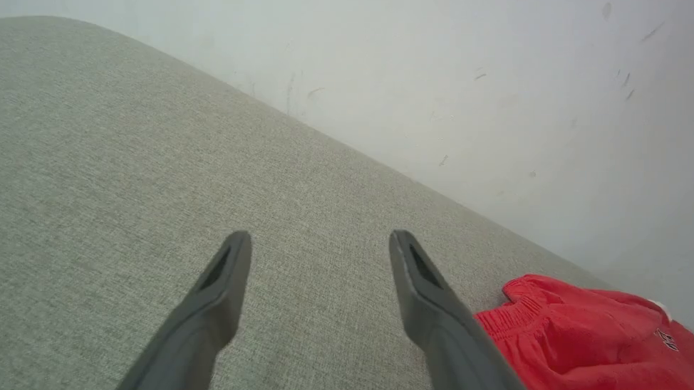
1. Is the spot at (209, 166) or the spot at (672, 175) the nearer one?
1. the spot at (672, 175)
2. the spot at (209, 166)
2
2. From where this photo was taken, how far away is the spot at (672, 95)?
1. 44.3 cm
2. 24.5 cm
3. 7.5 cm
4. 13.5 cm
1
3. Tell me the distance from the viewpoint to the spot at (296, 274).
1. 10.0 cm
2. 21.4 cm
2
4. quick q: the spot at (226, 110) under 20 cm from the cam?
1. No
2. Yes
1
